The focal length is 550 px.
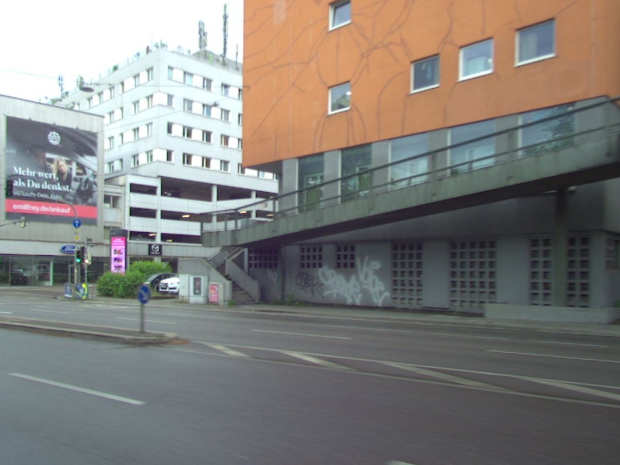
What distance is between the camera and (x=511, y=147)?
21723mm

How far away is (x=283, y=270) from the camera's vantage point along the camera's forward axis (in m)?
28.5

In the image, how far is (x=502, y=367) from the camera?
8.90 meters

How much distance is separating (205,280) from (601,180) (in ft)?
57.0

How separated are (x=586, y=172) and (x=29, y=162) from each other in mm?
50430

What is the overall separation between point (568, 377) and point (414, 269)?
627 inches

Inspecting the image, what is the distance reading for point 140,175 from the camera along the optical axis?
217 ft

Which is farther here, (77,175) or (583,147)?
(77,175)

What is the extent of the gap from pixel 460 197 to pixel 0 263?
46.3m

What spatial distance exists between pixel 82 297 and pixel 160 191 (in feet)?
115

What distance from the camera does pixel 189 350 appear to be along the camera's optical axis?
1004 cm

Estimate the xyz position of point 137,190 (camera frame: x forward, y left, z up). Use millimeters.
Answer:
(64931, 21149, 5019)

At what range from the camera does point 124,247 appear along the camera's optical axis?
4018cm

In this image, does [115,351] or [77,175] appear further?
[77,175]

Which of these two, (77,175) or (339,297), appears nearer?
(339,297)

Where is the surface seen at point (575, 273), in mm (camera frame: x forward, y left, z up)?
(20389, -8932, -1401)

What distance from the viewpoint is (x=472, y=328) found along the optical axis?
690 inches

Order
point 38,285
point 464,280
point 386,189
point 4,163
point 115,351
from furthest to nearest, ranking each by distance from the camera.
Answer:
point 38,285
point 4,163
point 386,189
point 464,280
point 115,351

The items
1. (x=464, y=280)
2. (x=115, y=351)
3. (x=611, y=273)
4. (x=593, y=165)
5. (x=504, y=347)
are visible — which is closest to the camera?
(x=115, y=351)

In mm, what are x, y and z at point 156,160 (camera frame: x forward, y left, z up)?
(64211, 18458, 8426)

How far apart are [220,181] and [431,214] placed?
170 feet

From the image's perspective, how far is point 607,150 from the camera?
16.7m

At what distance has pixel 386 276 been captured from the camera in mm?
24699
